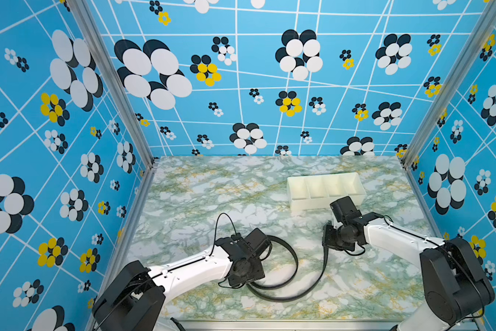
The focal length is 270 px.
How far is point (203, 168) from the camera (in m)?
1.20
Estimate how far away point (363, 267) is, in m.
0.92
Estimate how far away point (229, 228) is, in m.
1.01
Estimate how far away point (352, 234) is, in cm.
69.6
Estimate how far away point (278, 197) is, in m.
1.11
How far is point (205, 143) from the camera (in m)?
1.20
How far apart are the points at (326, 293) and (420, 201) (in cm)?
61.3
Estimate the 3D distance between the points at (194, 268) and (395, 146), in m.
1.05
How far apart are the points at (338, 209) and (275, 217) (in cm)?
32.1
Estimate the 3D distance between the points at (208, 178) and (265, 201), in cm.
27.6
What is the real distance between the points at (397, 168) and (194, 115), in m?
0.91
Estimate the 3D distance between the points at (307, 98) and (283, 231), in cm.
51.3
